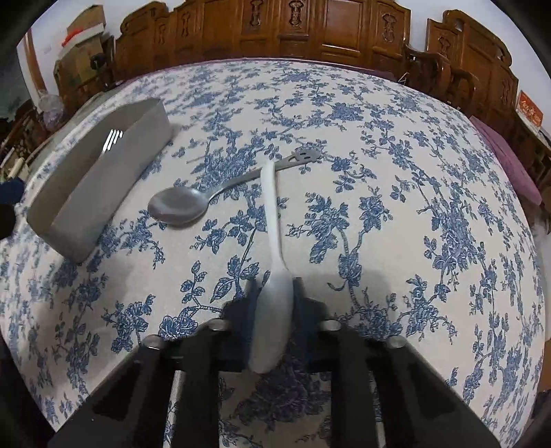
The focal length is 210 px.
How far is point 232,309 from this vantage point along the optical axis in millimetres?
91

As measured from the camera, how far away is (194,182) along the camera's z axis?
0.601 feet

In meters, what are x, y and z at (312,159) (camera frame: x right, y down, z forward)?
(0.036, -0.069, 0.192)

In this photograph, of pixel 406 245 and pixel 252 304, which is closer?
pixel 252 304

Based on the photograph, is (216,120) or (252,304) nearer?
(252,304)

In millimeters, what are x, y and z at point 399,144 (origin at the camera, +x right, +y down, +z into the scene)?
(155, -109, 214)

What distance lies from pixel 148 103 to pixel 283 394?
0.329 meters

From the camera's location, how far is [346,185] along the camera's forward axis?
175mm

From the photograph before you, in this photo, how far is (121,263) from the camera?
0.464ft

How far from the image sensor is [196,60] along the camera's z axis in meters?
0.935

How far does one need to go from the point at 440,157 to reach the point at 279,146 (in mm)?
218

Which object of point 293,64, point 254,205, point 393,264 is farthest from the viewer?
point 293,64

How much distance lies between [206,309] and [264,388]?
0.062 m

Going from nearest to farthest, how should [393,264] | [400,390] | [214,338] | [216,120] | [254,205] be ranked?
[400,390]
[214,338]
[393,264]
[254,205]
[216,120]

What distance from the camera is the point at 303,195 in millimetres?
170

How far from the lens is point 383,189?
0.173 meters

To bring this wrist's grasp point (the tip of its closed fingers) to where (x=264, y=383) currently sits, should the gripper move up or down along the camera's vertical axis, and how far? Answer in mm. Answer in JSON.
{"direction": "down", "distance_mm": 51}

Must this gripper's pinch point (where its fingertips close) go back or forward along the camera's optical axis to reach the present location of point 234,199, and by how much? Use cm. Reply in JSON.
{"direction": "forward", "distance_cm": 4.1}

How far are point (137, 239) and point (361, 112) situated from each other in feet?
1.046

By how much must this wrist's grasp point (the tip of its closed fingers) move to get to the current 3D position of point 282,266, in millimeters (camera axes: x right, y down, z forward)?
(4, -14, 8)

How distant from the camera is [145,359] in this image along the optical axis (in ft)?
0.178

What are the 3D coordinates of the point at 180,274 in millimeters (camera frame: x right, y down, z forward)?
(-66, 29, 137)

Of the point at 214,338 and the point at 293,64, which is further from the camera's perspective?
the point at 293,64

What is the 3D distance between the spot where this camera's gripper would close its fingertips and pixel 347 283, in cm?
4.7

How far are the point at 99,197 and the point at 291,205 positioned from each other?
0.178 m

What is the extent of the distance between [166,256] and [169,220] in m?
0.027

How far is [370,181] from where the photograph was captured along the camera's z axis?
179 mm
